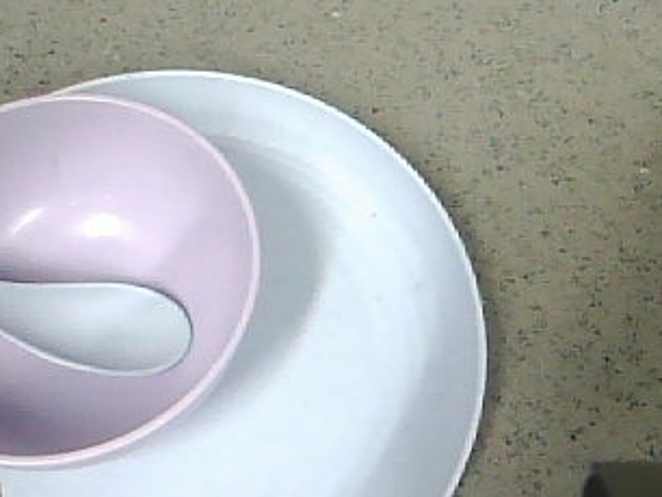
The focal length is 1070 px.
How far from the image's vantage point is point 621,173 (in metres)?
0.444

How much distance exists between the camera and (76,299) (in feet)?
1.275

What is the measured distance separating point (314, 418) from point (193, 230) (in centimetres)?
8.1

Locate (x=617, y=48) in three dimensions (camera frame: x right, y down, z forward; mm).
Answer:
(125, -87, 476)

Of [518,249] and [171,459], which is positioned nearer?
[171,459]

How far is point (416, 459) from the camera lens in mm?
363

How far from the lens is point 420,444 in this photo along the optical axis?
0.366 metres

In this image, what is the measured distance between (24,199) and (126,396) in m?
0.084

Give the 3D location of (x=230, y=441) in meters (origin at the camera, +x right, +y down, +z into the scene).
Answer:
(-0.035, 0.068, 0.376)

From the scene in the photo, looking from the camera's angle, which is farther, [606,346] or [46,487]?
[606,346]

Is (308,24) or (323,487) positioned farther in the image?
(308,24)

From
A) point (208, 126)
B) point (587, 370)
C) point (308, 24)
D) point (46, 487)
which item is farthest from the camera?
point (308, 24)

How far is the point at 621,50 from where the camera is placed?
1.561 ft

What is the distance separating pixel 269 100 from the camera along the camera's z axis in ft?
1.389

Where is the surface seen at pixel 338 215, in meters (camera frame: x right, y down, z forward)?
(0.003, -0.013, 0.416)

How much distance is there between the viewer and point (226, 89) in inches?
16.74

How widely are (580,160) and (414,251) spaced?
91mm

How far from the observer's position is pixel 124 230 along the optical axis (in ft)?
1.317

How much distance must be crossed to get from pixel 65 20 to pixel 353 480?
0.245 m

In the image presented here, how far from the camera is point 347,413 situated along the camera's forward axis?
1.250 ft

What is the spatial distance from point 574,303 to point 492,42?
13.0cm

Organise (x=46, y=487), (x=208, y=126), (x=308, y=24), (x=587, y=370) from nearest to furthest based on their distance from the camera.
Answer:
(x=46, y=487) < (x=587, y=370) < (x=208, y=126) < (x=308, y=24)
